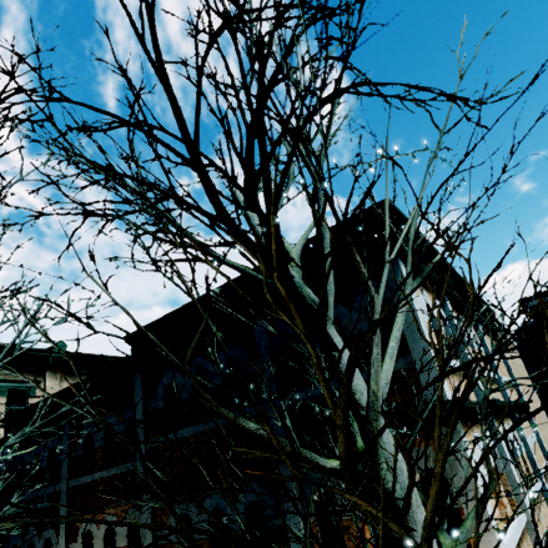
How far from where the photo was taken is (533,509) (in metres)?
2.03

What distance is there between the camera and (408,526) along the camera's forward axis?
8.04 ft

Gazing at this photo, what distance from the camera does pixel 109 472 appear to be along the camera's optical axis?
1098cm

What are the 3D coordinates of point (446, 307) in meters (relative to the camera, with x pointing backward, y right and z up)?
(-8.98, 3.99, -0.76)

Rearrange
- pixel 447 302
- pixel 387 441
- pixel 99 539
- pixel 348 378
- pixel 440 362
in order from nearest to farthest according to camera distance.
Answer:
1. pixel 348 378
2. pixel 440 362
3. pixel 387 441
4. pixel 447 302
5. pixel 99 539

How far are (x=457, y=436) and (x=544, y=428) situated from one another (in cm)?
1672

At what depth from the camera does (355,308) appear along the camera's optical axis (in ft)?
23.6

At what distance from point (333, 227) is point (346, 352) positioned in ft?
15.3

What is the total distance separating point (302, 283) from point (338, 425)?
1.87 metres

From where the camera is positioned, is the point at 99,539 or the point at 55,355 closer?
the point at 99,539

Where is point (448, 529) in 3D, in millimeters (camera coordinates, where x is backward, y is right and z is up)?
(-5614, 2544, -3697)

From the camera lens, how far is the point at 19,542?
1284 cm

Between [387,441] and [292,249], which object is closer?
[387,441]

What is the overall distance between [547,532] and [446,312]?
25.3 feet

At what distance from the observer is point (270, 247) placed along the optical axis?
3194 millimetres

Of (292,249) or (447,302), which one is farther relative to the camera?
(447,302)

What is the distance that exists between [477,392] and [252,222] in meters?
7.00

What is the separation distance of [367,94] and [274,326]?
21.2 ft

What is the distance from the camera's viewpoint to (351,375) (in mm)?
1322

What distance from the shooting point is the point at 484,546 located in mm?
5047

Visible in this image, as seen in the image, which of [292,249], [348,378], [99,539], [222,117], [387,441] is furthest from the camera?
[99,539]

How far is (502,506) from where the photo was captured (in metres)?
6.57

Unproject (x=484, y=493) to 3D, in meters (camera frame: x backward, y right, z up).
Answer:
(-3.12, 1.71, -1.77)
